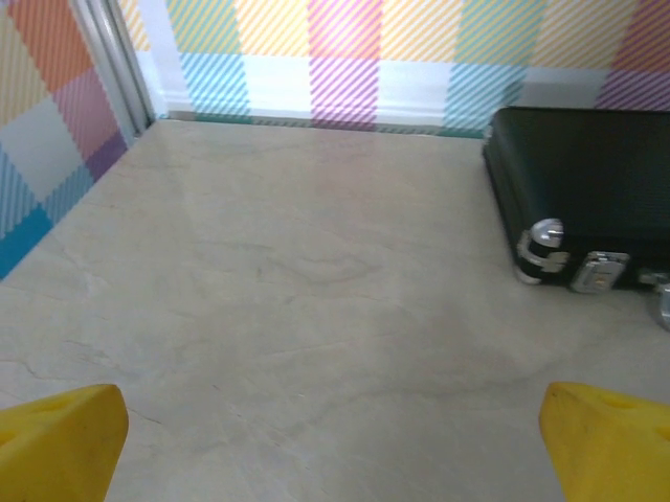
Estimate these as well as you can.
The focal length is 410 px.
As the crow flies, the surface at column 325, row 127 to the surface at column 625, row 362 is 17 inches.
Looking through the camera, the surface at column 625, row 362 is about 11 inches away.
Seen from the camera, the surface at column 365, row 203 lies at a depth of 17 inches.
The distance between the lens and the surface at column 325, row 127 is 22 inches.
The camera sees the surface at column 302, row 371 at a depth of 11 inches.
